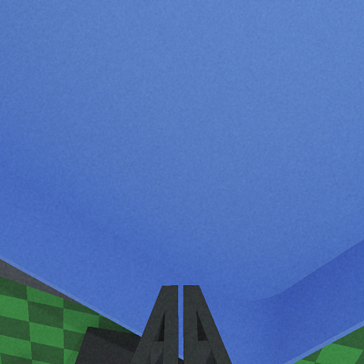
> What margin of depth does the spot at (135, 282) have over the spot at (337, 158)?
(a) 2 in (b) 3 in
(a) 2 in
> Find which of the bin seen at (214, 150) and the spot at (286, 310) lies farther from the camera.
(a) the spot at (286, 310) (b) the bin seen at (214, 150)
(a) the spot at (286, 310)
> Measure the straight-line distance from the bin seen at (214, 150) to the spot at (354, 307).
(a) 5 in (b) 9 in
(a) 5 in
> What's the spatial distance between the spot at (302, 107) and the spot at (334, 62)?
(a) 1 in (b) 2 in (c) 4 in (d) 9 in
(a) 1 in
